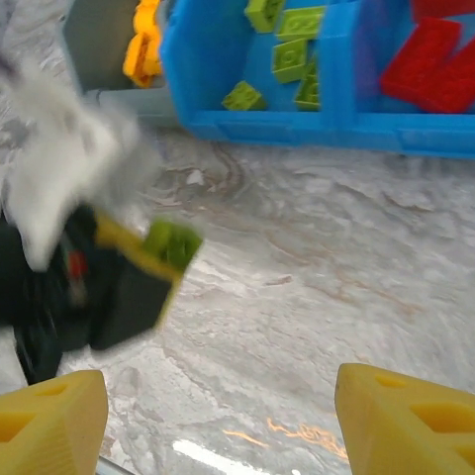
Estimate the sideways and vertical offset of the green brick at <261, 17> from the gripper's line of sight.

Move the gripper 0.047 m to the right and 0.109 m up.

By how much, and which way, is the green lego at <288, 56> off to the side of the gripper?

It's 0.070 m to the right.

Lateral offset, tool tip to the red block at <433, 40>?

0.174 m to the right, roughly.

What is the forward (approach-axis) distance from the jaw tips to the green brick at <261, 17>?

0.385 m.

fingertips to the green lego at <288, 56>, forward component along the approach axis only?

That'd be 0.340 m.

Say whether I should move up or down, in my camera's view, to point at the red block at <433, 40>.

Up from the camera's view.

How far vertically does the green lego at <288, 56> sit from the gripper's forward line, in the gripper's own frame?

Moving 0.072 m up aligns it.

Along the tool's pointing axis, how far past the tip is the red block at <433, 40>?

The red block at <433, 40>: 0.274 m.

